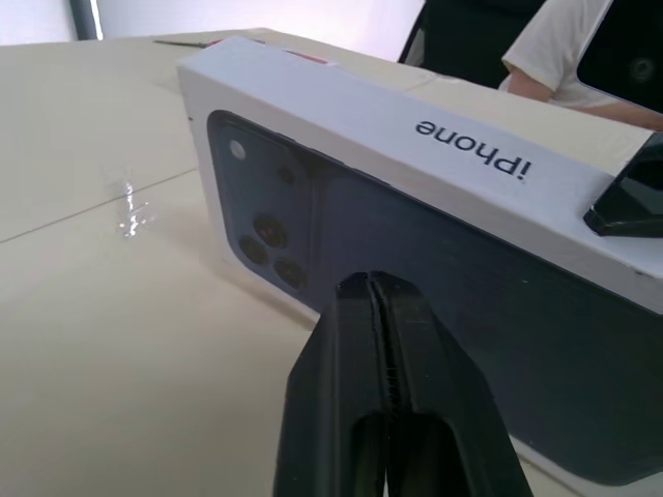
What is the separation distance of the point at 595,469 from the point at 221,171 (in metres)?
0.150

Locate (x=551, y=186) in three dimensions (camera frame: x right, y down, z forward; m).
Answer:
(0.052, -0.015, 0.096)

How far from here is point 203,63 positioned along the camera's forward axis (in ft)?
0.407

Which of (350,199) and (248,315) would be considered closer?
(350,199)

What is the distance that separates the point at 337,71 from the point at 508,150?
55 millimetres

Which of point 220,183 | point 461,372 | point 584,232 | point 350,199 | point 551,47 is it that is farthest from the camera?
point 551,47

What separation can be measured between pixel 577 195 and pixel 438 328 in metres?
0.051

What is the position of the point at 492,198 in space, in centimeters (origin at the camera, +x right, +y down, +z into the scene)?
(3.6, -1.2, 9.3)

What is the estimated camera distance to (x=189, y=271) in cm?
20.1

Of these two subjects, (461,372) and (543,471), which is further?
(543,471)

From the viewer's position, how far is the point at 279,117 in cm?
11.5

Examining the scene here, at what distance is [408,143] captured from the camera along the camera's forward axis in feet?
0.340

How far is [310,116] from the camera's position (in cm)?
11.0

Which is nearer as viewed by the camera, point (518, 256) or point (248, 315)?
point (518, 256)

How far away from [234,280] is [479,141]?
0.440 ft

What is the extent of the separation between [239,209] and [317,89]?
0.056 meters

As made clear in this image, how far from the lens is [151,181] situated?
266mm

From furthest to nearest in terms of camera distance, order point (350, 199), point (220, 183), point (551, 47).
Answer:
point (551, 47) → point (220, 183) → point (350, 199)

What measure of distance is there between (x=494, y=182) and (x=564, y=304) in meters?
0.033

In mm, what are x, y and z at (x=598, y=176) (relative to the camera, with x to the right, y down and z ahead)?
(65, -18, 99)

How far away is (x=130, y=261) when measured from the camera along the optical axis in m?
0.202

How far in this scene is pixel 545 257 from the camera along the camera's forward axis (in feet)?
0.302

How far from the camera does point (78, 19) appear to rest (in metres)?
0.778
